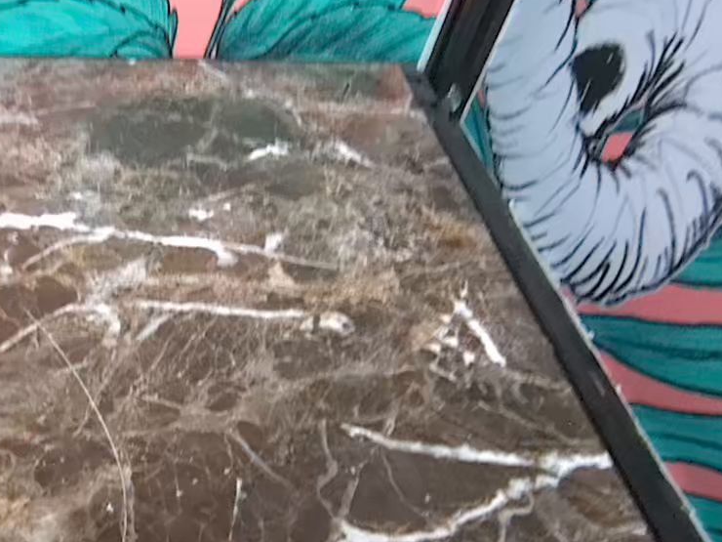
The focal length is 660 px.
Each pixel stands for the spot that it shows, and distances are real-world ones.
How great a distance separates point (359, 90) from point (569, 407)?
0.239 m

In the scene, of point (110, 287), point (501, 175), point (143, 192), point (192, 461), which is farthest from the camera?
point (501, 175)

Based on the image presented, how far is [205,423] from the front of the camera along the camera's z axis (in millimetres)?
266

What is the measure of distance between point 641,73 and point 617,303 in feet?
0.385

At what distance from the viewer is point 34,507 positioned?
0.217 meters

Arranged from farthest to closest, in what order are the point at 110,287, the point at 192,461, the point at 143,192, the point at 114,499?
the point at 143,192, the point at 110,287, the point at 192,461, the point at 114,499

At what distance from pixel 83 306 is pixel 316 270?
0.121 metres

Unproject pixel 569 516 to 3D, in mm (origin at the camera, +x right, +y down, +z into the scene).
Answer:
(80, 95, 295)

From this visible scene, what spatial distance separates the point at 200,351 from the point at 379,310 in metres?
0.095

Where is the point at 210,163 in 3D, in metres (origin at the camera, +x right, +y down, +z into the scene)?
(-0.089, -0.058, 0.381)

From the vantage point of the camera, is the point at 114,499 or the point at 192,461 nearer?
the point at 114,499

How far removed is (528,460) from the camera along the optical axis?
30.8 centimetres

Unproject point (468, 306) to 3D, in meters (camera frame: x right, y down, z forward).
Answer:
(0.049, 0.019, 0.363)

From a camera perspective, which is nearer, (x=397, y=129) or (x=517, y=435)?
(x=517, y=435)

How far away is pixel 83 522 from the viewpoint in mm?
220

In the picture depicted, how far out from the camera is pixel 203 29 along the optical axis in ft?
1.544

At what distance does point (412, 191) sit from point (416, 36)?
177 mm

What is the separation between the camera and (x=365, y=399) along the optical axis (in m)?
0.301

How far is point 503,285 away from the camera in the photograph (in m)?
0.382

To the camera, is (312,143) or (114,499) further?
(312,143)

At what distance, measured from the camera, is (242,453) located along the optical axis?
26.3 cm

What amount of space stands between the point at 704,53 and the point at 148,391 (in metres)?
0.309

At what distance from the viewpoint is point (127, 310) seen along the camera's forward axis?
0.292 m
